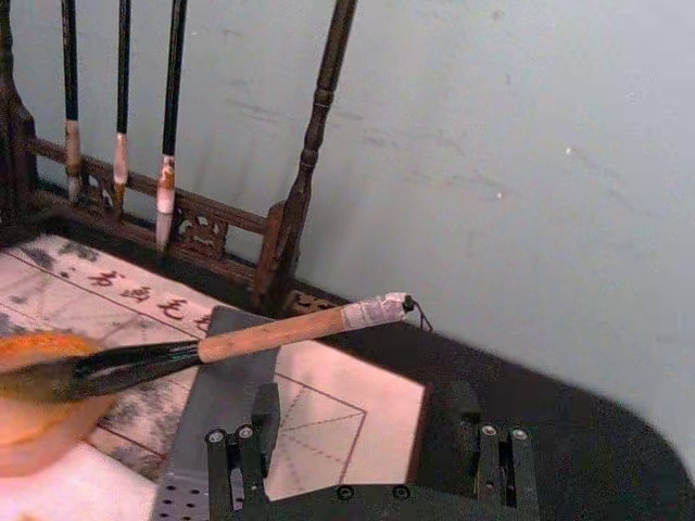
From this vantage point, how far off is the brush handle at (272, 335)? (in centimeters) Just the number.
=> 22.1
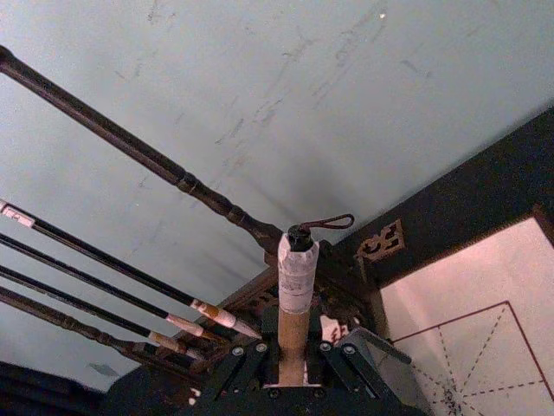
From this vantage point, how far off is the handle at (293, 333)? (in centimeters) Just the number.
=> 13.7
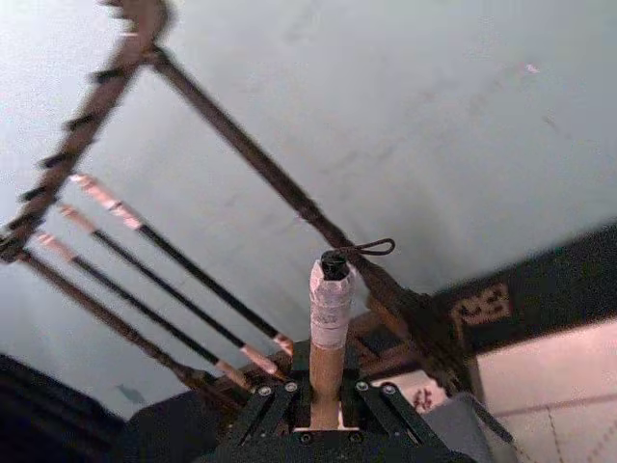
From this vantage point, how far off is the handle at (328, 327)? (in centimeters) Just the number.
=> 13.3
